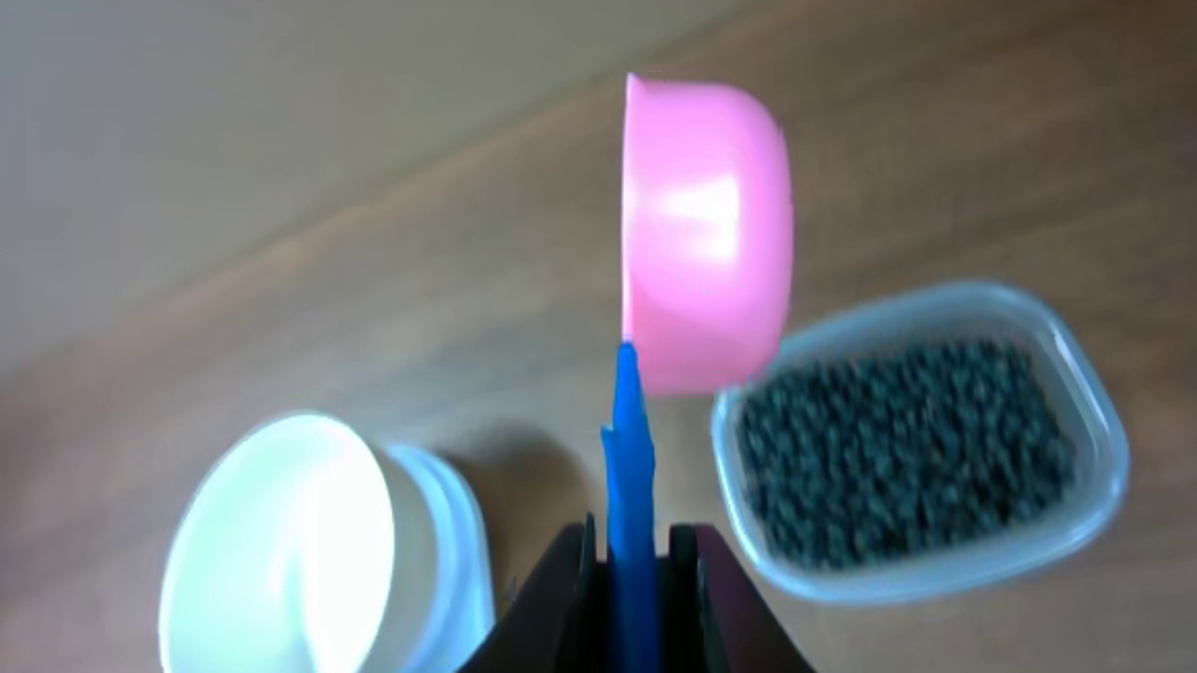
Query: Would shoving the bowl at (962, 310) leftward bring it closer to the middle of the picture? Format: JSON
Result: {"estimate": "yes"}
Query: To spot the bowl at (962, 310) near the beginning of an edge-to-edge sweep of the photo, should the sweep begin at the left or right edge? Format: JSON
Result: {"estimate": "right"}
